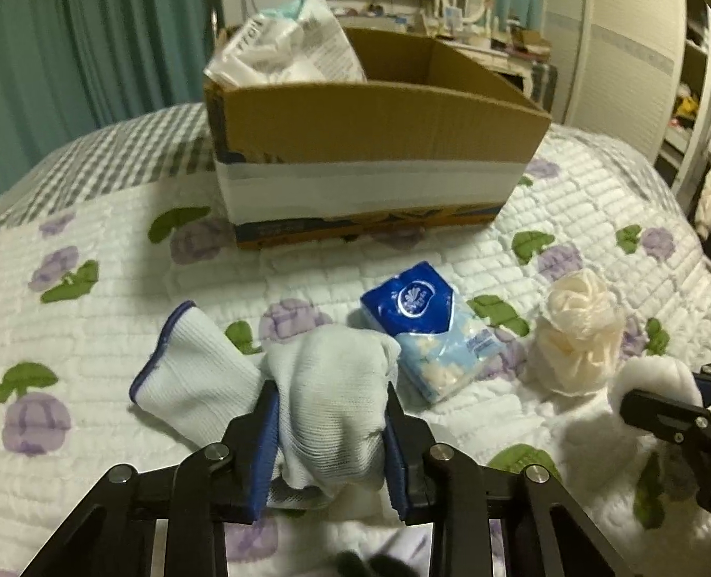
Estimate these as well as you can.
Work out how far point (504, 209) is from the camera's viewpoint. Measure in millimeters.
263

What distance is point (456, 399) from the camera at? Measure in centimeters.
16.4

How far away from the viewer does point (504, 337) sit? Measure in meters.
0.192

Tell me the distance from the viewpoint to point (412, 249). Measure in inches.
9.0

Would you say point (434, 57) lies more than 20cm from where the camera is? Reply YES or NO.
YES.

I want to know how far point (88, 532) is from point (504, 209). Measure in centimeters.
32.0

